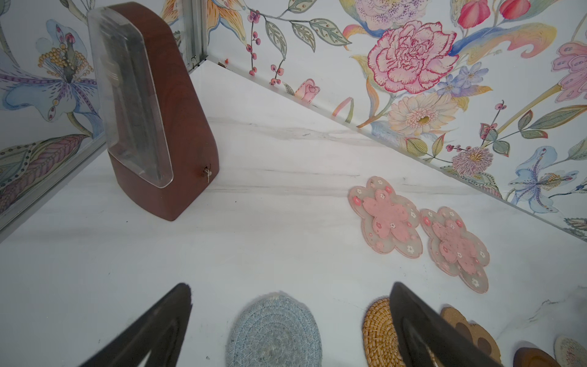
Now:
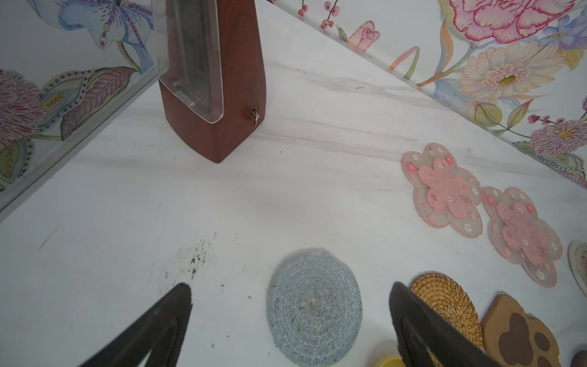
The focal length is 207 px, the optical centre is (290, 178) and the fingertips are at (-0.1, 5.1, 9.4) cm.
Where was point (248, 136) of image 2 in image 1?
[203, 191]
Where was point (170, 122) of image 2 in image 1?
[121, 186]
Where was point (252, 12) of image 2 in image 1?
[192, 96]
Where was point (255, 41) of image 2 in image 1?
[199, 115]
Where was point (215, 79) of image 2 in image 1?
[162, 151]
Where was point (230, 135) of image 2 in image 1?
[183, 194]
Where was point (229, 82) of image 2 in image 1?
[176, 150]
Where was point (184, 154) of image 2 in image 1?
[136, 216]
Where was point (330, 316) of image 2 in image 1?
[291, 361]
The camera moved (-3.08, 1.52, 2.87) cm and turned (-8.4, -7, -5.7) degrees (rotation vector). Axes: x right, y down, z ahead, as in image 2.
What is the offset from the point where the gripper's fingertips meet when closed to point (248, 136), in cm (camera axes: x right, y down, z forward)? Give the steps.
In image 1: (203, 191)
Lens distortion: small, but non-square pixels can throw off triangulation
Depth by eye ≈ 28.9 cm
Right of the camera ≈ -5.9 cm
Down from the camera ≈ -5.5 cm
From the fingertips = (right, down, depth) - fingertips = (-5.9, -5.5, 28.9) - (-0.1, 5.1, 9.4) = (-5.8, -10.6, 19.5) cm
Would the fingertips close on that exact spot? no
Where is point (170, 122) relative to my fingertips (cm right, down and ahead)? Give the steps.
In image 1: (121, 186)
Lens distortion: small, but non-square pixels can throw off triangulation
Depth by eye ≈ 26.3 cm
Right of the camera ≈ -15.4 cm
Down from the camera ≈ -6.7 cm
From the fingertips = (right, down, depth) - fingertips = (-15.4, -6.7, 26.3) - (-0.1, 5.1, 9.4) = (-15.3, -11.8, 16.9) cm
Would the fingertips close on that exact spot? no
